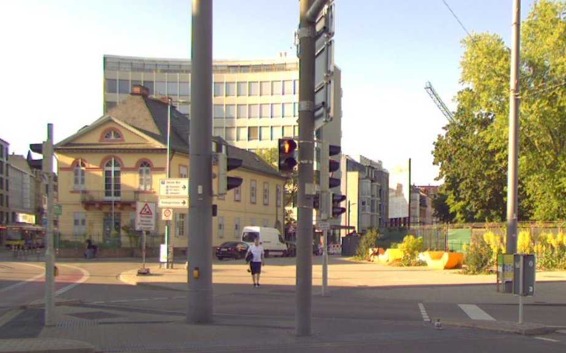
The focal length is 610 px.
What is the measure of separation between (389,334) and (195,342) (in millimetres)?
3104

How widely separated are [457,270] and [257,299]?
17458 millimetres

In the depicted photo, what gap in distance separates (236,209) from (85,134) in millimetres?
17247

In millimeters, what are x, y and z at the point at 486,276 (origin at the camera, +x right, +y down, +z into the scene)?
(8556, 4033, 24890)

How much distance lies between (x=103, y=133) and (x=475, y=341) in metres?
49.1

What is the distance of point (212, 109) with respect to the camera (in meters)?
12.3

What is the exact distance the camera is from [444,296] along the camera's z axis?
17735 mm

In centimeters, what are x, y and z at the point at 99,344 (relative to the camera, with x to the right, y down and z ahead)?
(-259, 230, 871)

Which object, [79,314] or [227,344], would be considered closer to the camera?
[227,344]

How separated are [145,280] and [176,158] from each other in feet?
107

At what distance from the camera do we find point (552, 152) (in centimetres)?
5002

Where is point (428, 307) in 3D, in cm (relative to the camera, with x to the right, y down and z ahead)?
(349, 303, 1430)

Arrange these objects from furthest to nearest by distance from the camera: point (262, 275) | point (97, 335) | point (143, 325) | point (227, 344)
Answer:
point (262, 275)
point (143, 325)
point (97, 335)
point (227, 344)

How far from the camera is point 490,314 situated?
1298cm

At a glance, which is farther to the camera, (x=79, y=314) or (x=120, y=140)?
(x=120, y=140)

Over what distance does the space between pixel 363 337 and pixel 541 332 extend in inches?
124

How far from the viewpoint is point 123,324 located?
10921mm

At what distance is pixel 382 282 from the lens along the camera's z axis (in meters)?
24.1

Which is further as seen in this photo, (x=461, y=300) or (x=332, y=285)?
(x=332, y=285)

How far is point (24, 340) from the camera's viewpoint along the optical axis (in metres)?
8.45

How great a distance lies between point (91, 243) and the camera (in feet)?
147

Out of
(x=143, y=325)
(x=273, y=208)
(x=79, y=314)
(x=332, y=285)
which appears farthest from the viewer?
(x=273, y=208)

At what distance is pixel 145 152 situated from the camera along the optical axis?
176 ft
